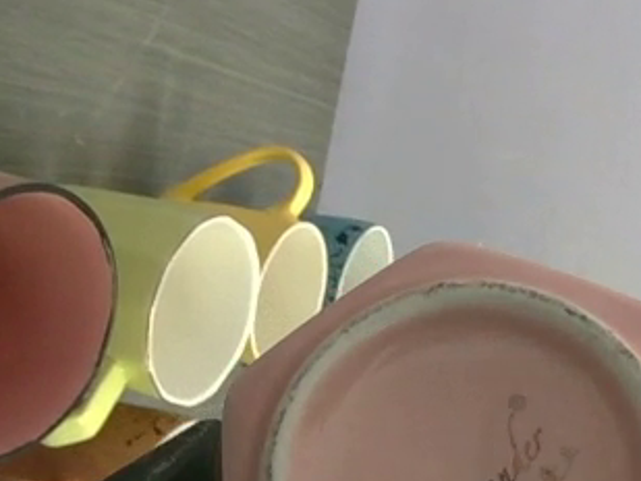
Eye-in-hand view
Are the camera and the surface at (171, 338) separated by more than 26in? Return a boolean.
False
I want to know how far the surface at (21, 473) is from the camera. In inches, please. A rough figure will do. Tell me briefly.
Somewhere near 16in.
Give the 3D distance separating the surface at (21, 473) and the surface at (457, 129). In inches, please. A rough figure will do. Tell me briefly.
Best guess: 17in.
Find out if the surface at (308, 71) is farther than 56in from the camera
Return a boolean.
False
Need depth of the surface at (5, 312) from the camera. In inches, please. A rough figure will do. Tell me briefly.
I'd say 13in.
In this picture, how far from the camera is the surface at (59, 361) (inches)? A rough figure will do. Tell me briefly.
I'd say 13in.
